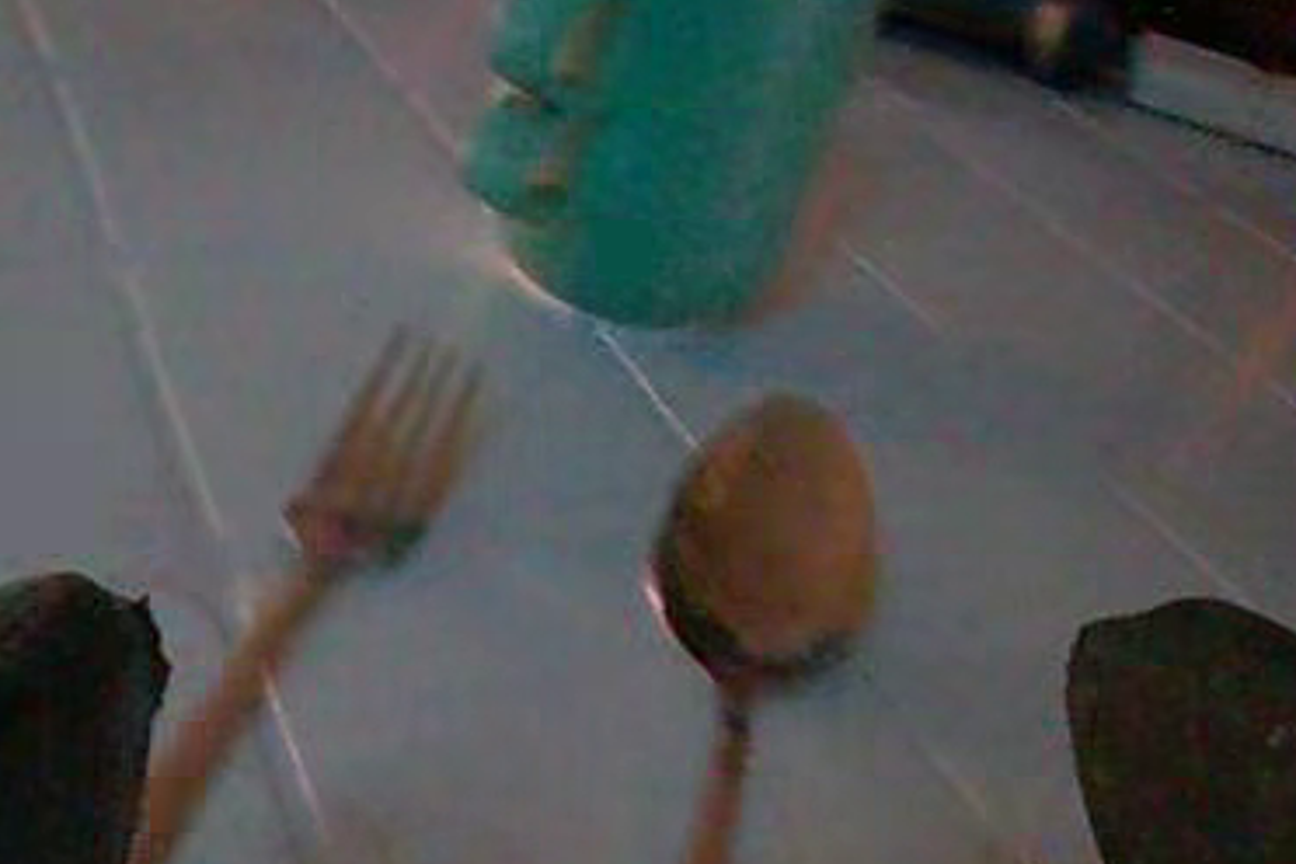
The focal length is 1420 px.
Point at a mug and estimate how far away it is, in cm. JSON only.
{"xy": [691, 1], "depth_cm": 27.3}
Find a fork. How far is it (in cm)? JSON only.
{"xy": [381, 479], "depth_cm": 25.4}
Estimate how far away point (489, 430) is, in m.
0.28
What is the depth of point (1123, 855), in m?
0.09
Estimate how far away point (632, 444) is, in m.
0.28
